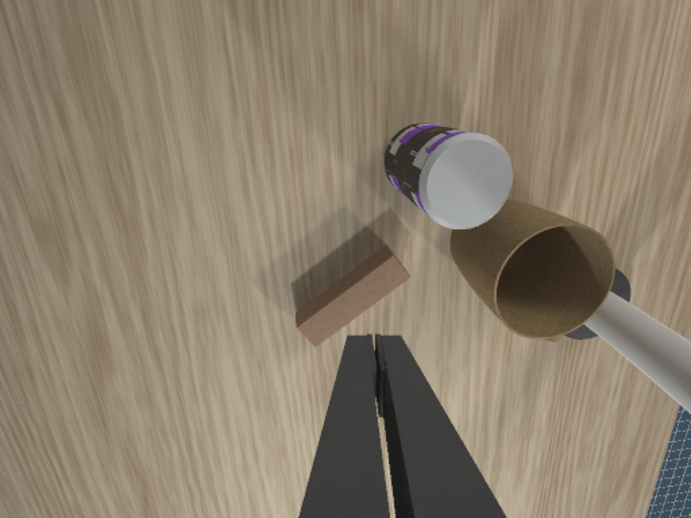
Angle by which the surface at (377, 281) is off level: 0°
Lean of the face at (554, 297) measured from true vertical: 2°
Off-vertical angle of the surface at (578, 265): 1°
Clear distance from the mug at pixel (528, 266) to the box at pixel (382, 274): 4.7 centimetres
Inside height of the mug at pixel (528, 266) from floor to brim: 11.2 centimetres
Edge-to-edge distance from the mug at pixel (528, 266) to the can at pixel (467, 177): 3.4 centimetres
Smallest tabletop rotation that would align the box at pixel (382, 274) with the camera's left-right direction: 37°
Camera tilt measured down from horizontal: 68°
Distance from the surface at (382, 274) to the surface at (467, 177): 14.5 centimetres
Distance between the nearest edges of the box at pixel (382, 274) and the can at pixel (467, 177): 5.4 centimetres
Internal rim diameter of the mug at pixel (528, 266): 9.6 centimetres
